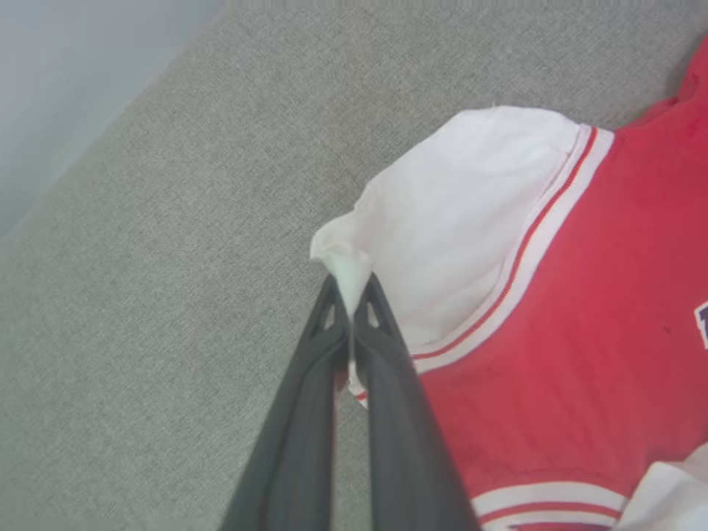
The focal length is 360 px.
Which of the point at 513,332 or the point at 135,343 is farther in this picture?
the point at 135,343

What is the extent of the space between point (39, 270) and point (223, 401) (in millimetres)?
162

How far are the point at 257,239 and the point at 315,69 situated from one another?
0.350 feet

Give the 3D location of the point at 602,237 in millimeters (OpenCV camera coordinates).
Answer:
(124, -14, 172)

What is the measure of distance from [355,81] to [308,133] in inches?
1.60

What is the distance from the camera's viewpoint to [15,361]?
0.240 metres

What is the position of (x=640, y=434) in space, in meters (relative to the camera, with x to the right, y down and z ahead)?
(0.139, 0.082, 0.166)

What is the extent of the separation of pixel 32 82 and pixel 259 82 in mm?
280

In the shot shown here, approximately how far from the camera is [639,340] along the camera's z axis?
16.7 centimetres

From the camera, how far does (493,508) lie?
0.570ft

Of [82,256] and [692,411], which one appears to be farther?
[82,256]

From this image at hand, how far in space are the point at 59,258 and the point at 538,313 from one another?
295 millimetres

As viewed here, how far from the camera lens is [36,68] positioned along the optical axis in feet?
1.075

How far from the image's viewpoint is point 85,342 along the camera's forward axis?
0.746 ft

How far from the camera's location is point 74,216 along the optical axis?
0.800 feet

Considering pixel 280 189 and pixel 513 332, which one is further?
pixel 280 189

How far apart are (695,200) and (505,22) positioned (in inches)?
5.38

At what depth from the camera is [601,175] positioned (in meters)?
0.166

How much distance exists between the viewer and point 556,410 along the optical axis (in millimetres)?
171

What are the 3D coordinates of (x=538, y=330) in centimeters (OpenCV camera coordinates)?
(9.1, 3.2, 17.4)

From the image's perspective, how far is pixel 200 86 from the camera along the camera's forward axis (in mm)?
231
